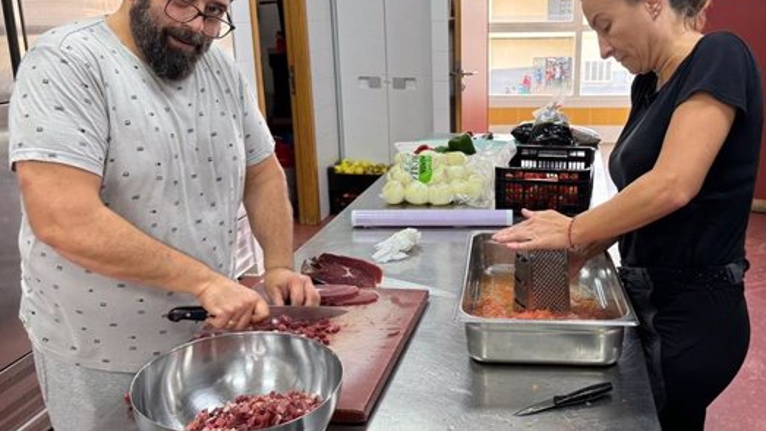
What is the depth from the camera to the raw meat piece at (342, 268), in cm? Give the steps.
Opposite edges: (302, 266), (382, 273)
Actual size parallel to the image plane ≈ 20.0 cm
Size in pixels = √((382 - 302)² + (273 - 266)²) = 80 px
Focal length ≈ 710 px
Depth = focal length × actual size / size in pixels = 710 × 20.0 / 80 = 177.5 cm
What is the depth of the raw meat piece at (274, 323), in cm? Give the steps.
Opposite edges: (208, 325), (336, 333)
Actual size parallel to the image plane ≈ 25.7 cm
Size in pixels = √((336 - 208)² + (333 - 325)²) = 128 px
Depth = focal length × actual size / size in pixels = 710 × 25.7 / 128 = 142.6 cm
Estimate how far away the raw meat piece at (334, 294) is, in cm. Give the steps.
Opposite edges: (315, 289), (359, 290)
Actual size parallel to the image plane ≈ 9.8 cm
Size in pixels = √((359 - 315)² + (290 - 289)²) = 44 px
Depth = focal length × actual size / size in pixels = 710 × 9.8 / 44 = 158.1 cm
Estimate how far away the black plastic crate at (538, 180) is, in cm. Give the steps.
Opposite edges: (494, 182), (593, 181)
Actual size parallel to the image plane ≈ 32.3 cm
Size in pixels = √((593 - 494)² + (182 - 181)²) = 99 px
Depth = focal length × actual size / size in pixels = 710 × 32.3 / 99 = 231.6 cm
